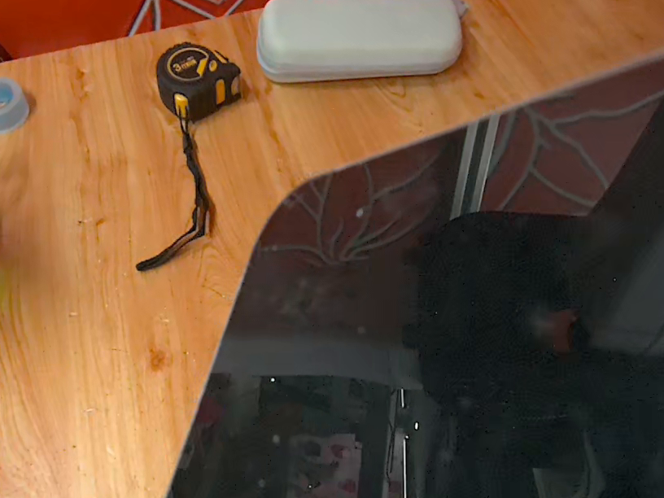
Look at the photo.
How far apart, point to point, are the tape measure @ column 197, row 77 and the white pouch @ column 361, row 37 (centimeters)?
approx. 14.8 cm

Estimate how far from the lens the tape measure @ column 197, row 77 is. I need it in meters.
approx. 0.488 m

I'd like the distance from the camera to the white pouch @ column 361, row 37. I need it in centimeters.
approx. 51.9 cm

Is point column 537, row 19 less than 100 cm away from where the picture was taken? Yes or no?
yes

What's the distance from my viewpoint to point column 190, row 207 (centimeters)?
approx. 45.1 cm

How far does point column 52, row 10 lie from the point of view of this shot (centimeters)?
approx. 58.2 cm

